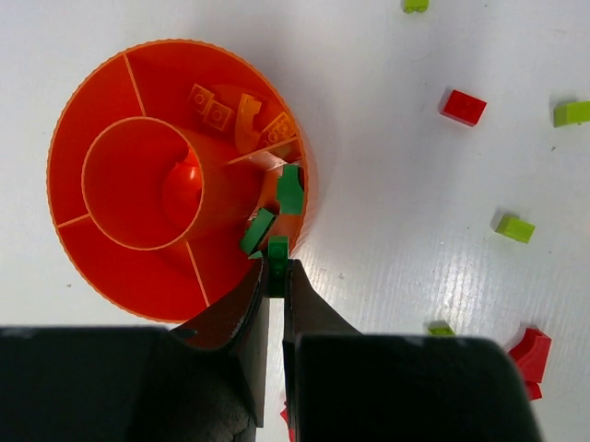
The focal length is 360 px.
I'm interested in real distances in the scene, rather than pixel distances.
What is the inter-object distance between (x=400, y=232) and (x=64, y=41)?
0.31 m

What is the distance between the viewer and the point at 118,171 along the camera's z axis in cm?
18.9

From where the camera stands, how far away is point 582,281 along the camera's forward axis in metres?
0.24

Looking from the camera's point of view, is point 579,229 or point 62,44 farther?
point 62,44

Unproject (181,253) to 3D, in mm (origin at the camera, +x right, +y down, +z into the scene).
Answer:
(-81, 22, 259)

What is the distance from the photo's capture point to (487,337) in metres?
0.26

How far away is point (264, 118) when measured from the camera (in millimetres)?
237

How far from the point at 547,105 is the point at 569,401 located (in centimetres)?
20.7

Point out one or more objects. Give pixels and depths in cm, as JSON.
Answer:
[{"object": "orange bowl", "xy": [92, 110], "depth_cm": 20.6}, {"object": "central cup", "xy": [138, 184], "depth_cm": 20.7}]

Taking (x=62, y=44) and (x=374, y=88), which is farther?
(x=62, y=44)

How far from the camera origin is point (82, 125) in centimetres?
20.7

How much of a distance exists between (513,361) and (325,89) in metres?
0.23

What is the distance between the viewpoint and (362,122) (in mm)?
260

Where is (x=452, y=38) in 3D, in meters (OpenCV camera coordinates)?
(0.108, -0.127, 0.245)

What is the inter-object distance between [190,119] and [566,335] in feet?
0.98

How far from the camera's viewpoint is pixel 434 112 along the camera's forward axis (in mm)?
251

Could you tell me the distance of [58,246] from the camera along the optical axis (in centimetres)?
31.3

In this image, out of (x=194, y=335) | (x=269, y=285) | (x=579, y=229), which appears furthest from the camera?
(x=579, y=229)
